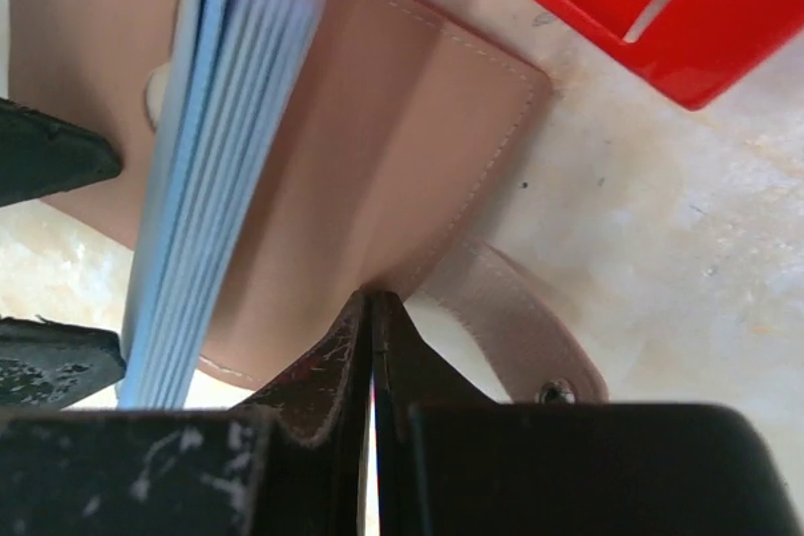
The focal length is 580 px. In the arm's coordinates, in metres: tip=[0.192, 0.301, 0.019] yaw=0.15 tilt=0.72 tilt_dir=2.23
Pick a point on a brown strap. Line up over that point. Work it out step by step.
Brown strap: pixel (537, 358)
Going straight down, the gripper lands at: (386, 293)
Gap right in the picture: about 0.042 m
Gap up in the picture: about -0.010 m
Picture right, in the arm's axes = (cos(yaw), sin(yaw)) = (cos(0.15), sin(0.15)) = (0.989, 0.149)
Picture up, in the arm's axes = (-sin(yaw), cos(yaw)) = (-0.149, 0.989)
Move = gap right * picture right + gap up * picture up = 0.042 * (0.989, 0.149) + (-0.010) * (-0.149, 0.989) = (0.043, -0.004) m
Goal = tip + move = (0.192, 0.301) + (0.043, -0.004) = (0.235, 0.297) m
Distance to move = sqrt(0.043^2 + (-0.004)^2) = 0.043 m
Lined up already (within 0.02 m)? 0.043 >= 0.02, so no
